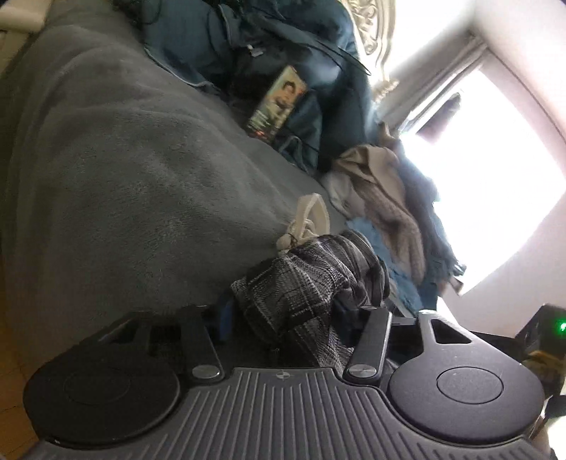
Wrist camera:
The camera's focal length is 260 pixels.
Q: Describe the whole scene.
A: The view is tilted and shows a room with a broad surface covered in dark grey cloth, with clothing piled along its edge. A dark plaid cloth item sits just beyond a black gripper, with blue and brownish fabrics behind it. Bright light comes in through a window on the right.
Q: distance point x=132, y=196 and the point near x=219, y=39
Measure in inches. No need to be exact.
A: 16 in
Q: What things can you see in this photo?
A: A large grey cloth surface, a dark plaid cloth item, dark blue clothing, a brownish cloth, a small colourful picture item, a bright window and black gripper fingers.
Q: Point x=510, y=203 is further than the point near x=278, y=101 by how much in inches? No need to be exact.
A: 64 in
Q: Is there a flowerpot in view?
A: No, there isn't.
